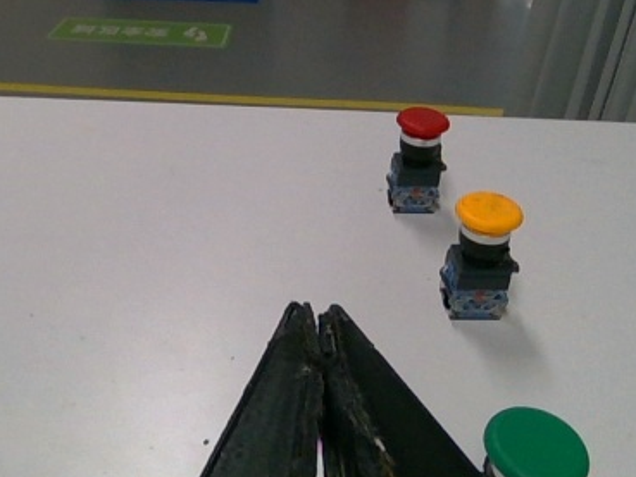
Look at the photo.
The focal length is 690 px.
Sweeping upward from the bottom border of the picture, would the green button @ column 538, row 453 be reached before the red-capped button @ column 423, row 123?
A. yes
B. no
A. yes
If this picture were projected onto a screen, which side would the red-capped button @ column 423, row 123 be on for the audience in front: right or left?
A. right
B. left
A. right
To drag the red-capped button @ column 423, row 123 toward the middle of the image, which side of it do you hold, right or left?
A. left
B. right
A. left
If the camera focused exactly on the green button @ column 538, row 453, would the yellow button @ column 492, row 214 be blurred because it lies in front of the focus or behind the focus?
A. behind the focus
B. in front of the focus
A. behind the focus
